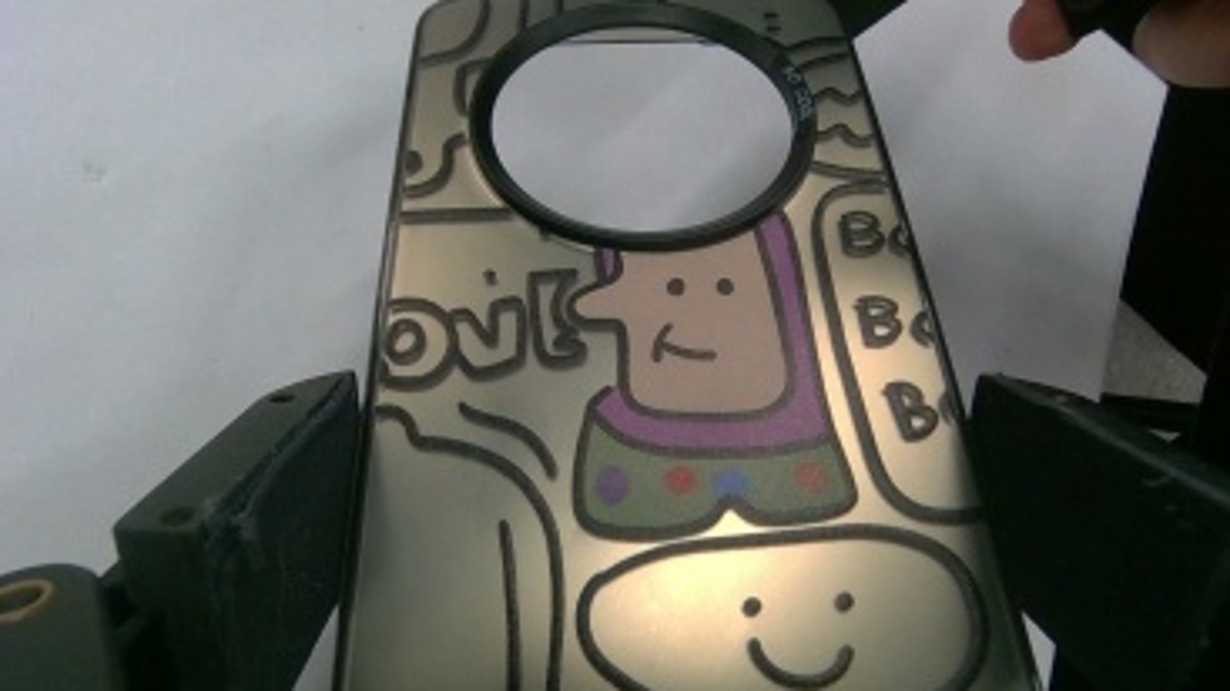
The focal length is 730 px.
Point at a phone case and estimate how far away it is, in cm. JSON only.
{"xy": [678, 612], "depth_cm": 7.9}
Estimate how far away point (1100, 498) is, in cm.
7.7
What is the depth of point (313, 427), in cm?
8.0
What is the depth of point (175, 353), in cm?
14.2
